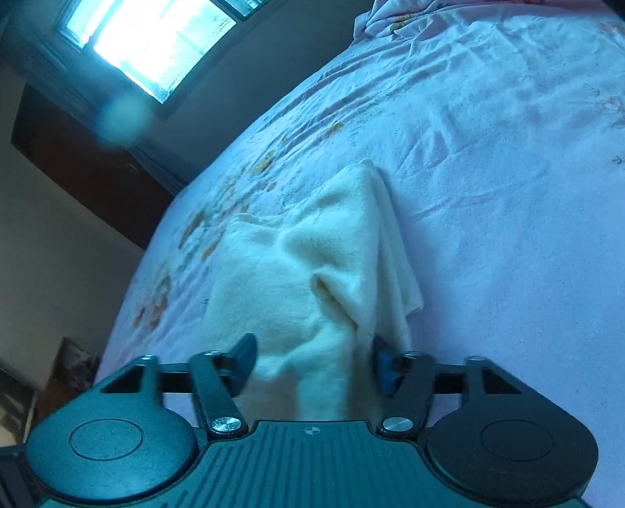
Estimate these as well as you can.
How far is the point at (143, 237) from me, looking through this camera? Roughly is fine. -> Approx. 2.40 m.
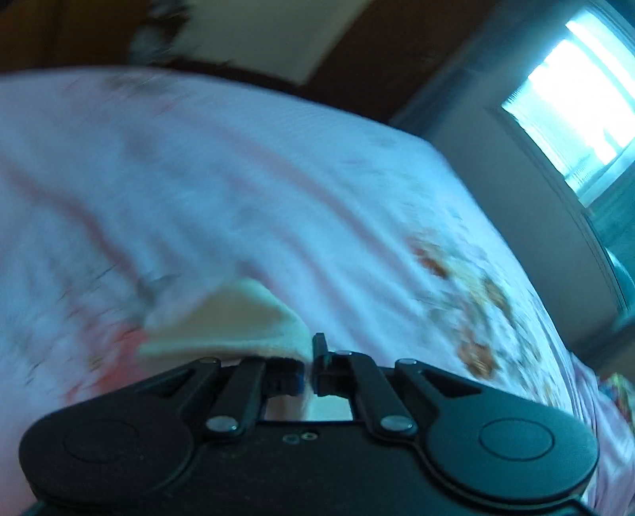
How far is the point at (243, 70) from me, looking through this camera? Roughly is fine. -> Approx. 1.75 m.
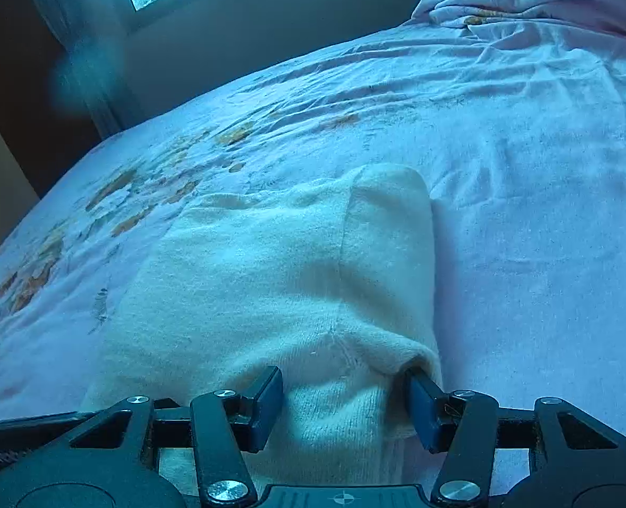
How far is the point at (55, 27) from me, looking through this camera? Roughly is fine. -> Approx. 1.43 m.
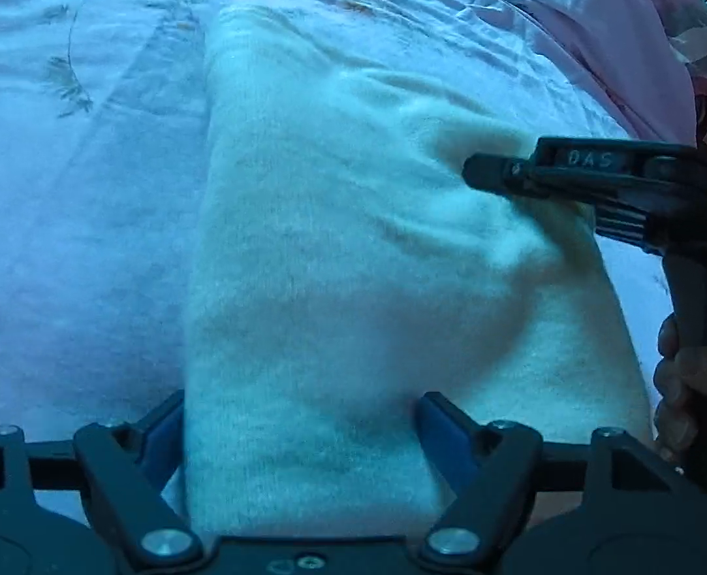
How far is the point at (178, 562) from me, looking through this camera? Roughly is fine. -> Approx. 0.05 m.
